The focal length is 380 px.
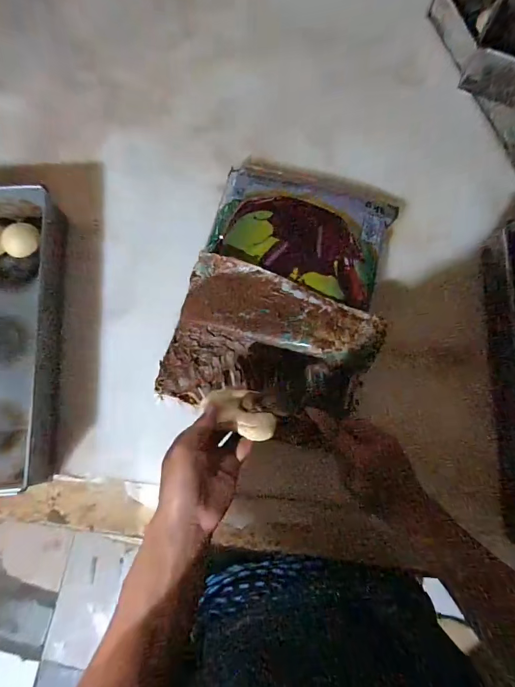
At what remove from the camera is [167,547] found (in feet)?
1.127

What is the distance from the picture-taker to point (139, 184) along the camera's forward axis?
0.606 m

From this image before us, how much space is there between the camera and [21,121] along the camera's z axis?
644 millimetres

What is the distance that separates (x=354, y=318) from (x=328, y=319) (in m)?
0.033

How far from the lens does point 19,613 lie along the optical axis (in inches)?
50.86

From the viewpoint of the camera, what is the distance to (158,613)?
0.335 m

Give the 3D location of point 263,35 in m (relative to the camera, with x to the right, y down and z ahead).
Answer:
(0.010, -0.527, 0.647)

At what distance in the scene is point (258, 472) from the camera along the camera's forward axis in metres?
0.499

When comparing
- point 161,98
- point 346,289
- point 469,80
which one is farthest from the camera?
point 161,98

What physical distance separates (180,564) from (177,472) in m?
0.079

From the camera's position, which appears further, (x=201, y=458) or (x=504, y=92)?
(x=504, y=92)

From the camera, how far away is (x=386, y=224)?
549 mm

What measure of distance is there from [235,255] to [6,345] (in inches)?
14.15

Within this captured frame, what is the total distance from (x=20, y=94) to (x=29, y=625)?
1567mm

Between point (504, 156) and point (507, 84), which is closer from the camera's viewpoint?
point (507, 84)

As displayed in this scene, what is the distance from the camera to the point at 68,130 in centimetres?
63.5

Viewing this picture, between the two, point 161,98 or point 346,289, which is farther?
point 161,98

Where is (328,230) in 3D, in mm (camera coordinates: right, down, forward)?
(98, -156, 525)

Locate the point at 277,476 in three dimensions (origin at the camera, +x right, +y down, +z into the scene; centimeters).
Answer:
(2.7, 17.4, 49.8)

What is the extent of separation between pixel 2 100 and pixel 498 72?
0.793m

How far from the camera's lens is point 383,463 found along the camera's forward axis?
0.465m

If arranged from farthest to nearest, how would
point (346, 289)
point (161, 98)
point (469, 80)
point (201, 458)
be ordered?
point (161, 98) → point (469, 80) → point (346, 289) → point (201, 458)

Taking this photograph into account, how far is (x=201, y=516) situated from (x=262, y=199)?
41.8 cm
